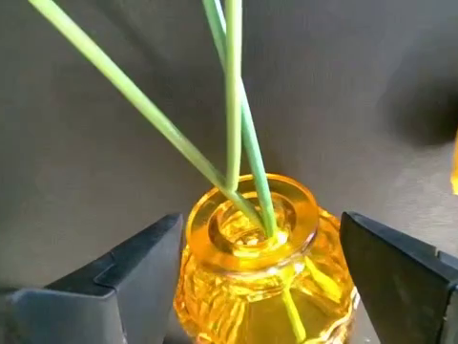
Say the move that gets the fingers lined up with the amber vase near (257, 258). Use inches. Return JSON. Use signs: + is right and down. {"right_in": -0.2, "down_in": 0.2}
